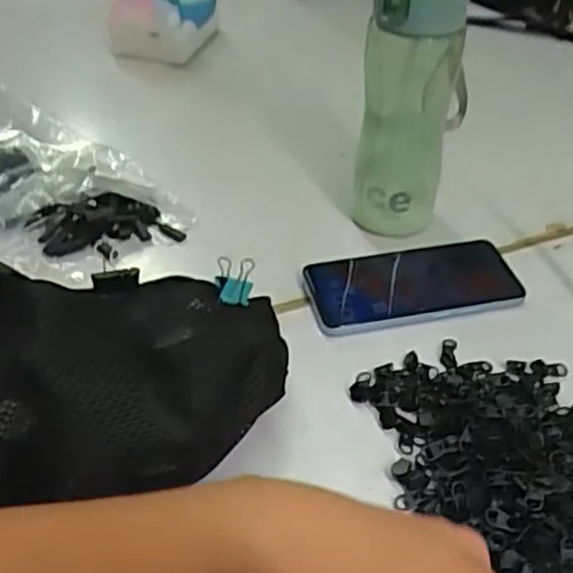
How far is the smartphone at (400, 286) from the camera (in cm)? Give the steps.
Edge pixels: (310, 302), (513, 271)
True size across the view ~ 15.6 cm
Size in pixels = sqrt((513 - 310)**2 + (302 - 271)**2) = 205 px
Focal length ~ 690 px
Depth = focal length * true size / size in pixels = 690 * 15.6 / 205 = 52.5 cm
